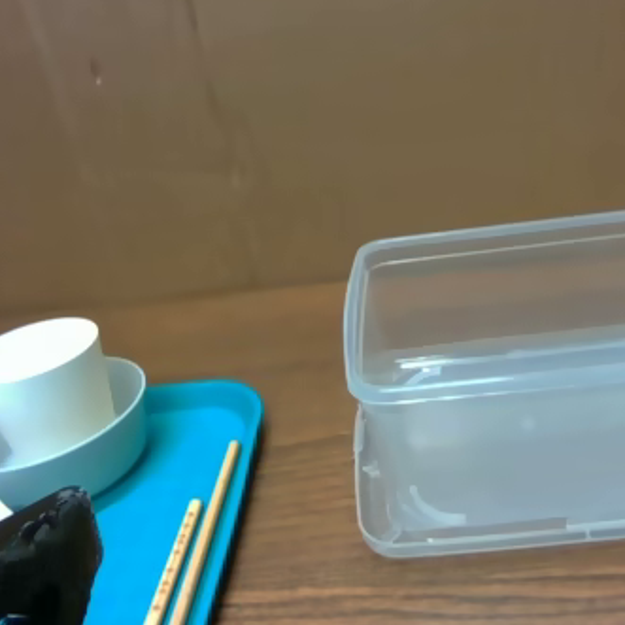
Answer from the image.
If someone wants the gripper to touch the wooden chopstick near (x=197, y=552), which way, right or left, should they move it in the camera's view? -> left
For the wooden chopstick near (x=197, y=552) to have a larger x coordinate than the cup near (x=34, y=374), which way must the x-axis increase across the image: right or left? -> right
